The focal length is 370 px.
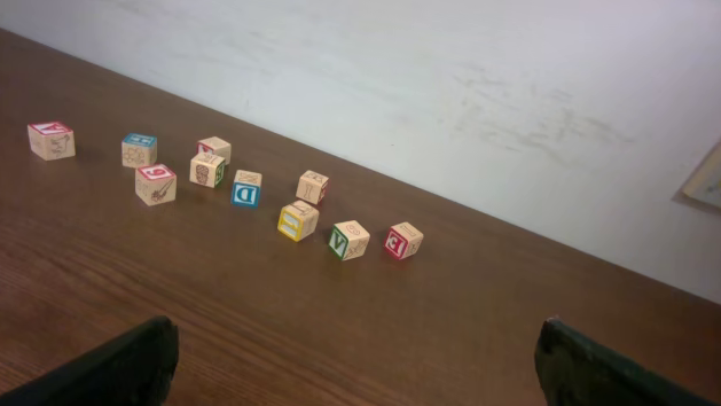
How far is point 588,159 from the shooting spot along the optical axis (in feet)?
1.838

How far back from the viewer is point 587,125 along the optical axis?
541 mm

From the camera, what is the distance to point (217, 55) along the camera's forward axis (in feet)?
2.072

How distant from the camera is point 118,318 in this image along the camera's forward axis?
0.268 metres

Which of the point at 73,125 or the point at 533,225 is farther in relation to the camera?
the point at 533,225

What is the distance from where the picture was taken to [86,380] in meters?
0.063

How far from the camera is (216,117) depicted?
63.6cm

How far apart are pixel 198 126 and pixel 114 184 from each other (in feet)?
0.692

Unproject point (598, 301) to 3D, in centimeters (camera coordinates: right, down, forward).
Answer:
(31.9, 13.1, 49.8)

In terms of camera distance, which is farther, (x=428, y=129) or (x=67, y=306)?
(x=428, y=129)

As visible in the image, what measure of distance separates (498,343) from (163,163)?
1.439 ft

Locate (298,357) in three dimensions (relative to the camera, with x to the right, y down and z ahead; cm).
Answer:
(-4.8, 11.9, 28.7)

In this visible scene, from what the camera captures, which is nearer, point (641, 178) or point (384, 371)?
point (384, 371)

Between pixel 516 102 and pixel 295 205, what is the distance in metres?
0.366

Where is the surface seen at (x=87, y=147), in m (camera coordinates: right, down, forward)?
(-0.332, -0.068, 0.444)

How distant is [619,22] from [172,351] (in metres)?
0.612

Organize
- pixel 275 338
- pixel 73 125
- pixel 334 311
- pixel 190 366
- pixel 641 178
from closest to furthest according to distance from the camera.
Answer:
pixel 190 366
pixel 275 338
pixel 334 311
pixel 73 125
pixel 641 178

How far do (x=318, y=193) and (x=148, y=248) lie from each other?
0.206m

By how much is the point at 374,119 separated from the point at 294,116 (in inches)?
5.59

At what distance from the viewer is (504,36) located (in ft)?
1.703

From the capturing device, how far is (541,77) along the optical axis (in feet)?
1.737

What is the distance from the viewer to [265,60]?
61.5cm

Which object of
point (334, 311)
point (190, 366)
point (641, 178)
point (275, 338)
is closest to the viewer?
point (190, 366)
